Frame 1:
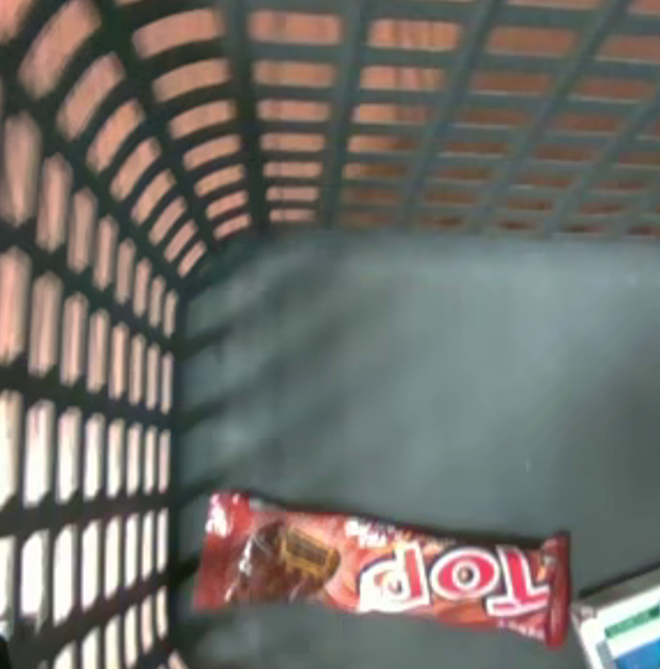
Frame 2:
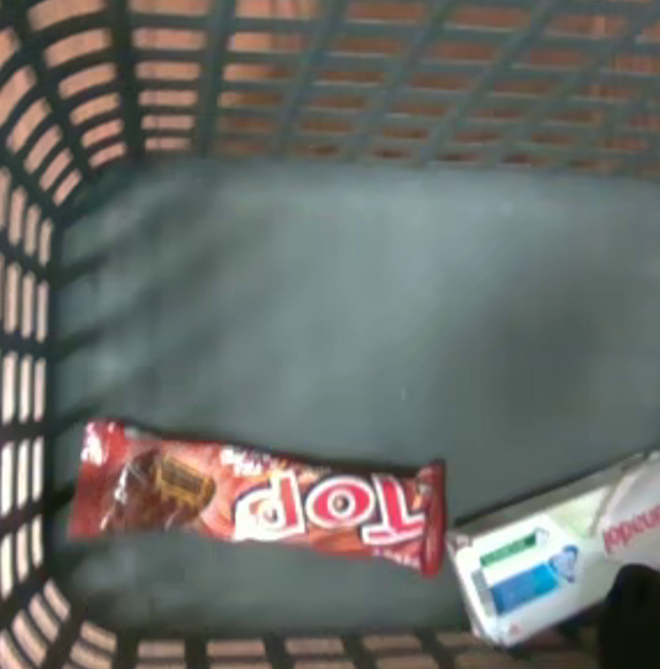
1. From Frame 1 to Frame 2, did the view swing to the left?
No.
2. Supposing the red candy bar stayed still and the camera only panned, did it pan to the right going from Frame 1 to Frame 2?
Yes.
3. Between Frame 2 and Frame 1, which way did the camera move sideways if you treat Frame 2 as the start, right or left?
Left.
